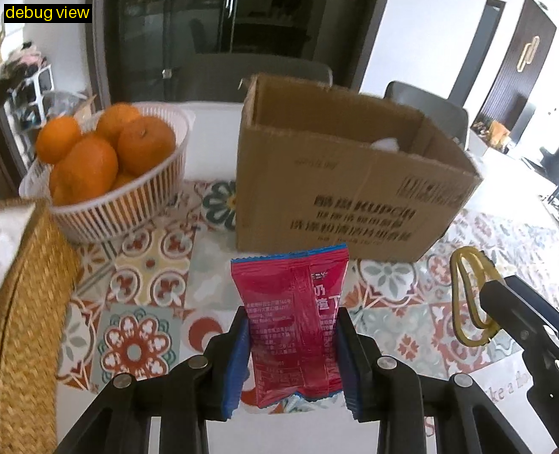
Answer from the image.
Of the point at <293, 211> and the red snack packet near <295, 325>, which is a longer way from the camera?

the point at <293, 211>

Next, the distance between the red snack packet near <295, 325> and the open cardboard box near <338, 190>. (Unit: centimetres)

about 13.5 cm

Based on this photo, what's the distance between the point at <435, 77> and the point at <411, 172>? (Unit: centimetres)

about 153.2 cm

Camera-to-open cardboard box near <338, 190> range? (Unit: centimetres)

about 21.2 cm

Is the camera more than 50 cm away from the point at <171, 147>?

no

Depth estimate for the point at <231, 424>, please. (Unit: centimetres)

about 16.8 cm

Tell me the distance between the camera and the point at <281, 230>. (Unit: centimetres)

about 25.4 cm

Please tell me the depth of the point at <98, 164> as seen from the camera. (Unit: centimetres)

about 20.4 cm

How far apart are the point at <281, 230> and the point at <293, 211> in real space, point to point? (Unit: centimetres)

about 3.0 cm

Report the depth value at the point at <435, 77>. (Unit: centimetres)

about 116.2 cm

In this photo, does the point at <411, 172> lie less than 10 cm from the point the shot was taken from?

no

